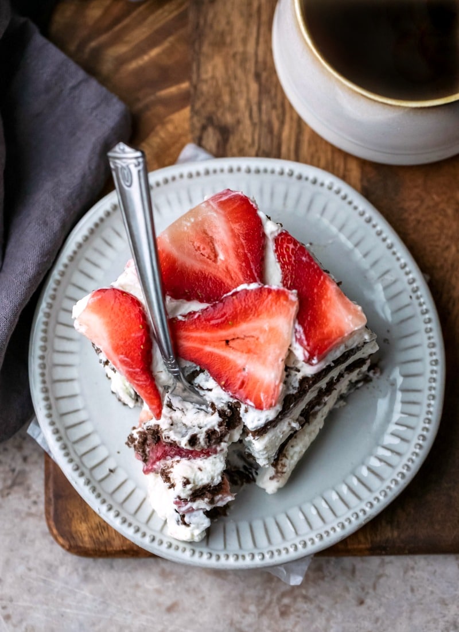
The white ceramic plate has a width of 18.2 cm.
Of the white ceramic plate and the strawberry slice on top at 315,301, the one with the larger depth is the white ceramic plate.
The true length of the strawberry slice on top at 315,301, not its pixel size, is 4.9 cm.
